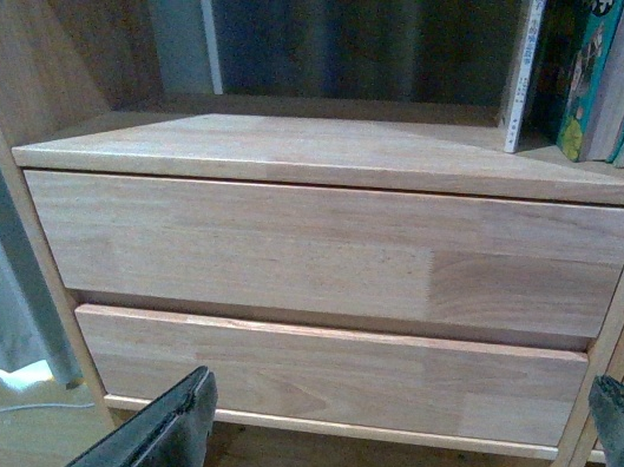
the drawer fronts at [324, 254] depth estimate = 43 cm
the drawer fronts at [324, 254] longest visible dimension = 54 cm
